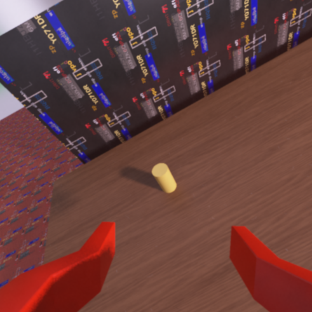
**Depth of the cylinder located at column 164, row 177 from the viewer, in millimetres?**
Roughly 344 millimetres

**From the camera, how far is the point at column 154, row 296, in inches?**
Roughly 10.7 inches

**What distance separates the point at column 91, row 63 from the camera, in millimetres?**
Roughly 639 millimetres

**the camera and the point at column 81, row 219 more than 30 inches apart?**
No

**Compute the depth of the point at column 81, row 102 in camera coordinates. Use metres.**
Roughly 0.708 metres

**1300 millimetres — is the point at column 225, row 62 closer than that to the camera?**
Yes

